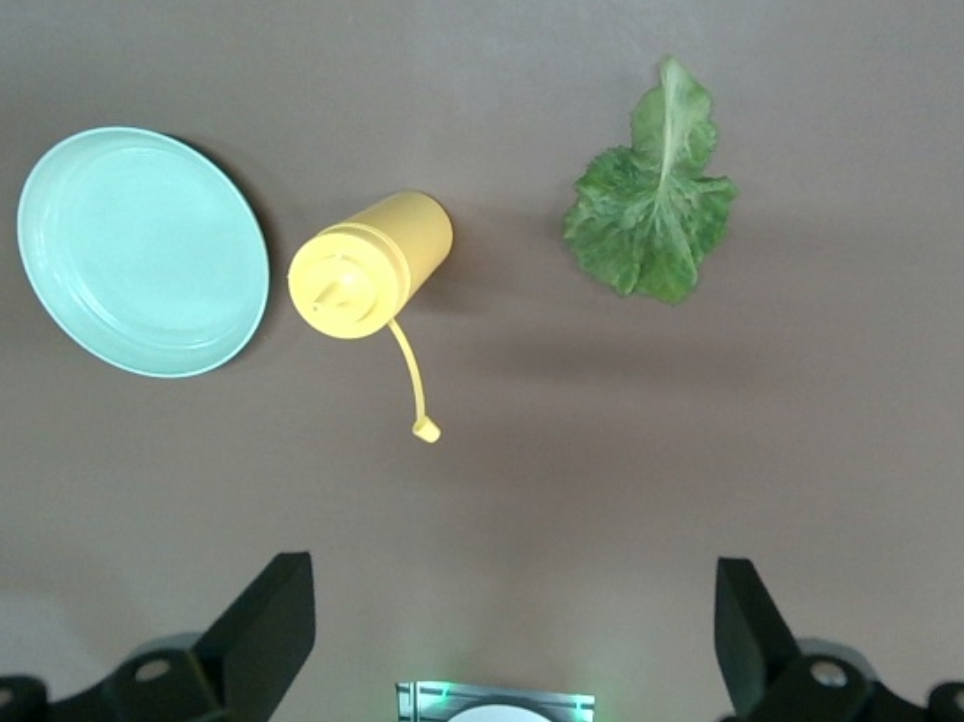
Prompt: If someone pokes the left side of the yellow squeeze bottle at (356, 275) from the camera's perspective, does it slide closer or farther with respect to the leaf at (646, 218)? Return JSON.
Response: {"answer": "closer"}

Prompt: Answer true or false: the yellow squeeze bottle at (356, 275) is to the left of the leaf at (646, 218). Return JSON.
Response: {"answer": "true"}

